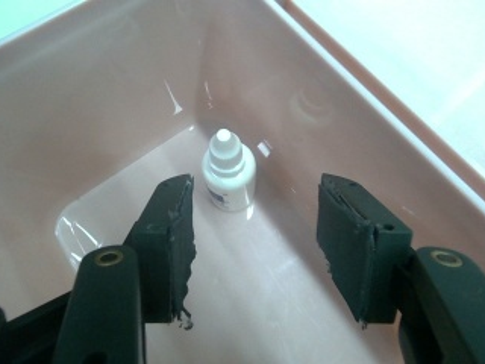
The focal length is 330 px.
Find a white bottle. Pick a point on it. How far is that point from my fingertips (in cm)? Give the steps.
Where the fingertips would meet: pixel (254, 200), depth ≈ 11.2 cm
White bottle: pixel (228, 161), depth ≈ 16.3 cm
Forward = object depth - fingertip depth = 16.3 - 11.2 = 5.1 cm
Right of the fingertips ≈ -0.9 cm
Down from the fingertips ≈ -1.6 cm
Straight-line distance = sqrt(forward^2 + right^2 + down^2) = sqrt(5.1^2 + (-0.9)^2 + (-1.6)^2) = 5.4 cm
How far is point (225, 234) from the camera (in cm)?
22.0
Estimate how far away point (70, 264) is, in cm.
21.6
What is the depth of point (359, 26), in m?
0.278
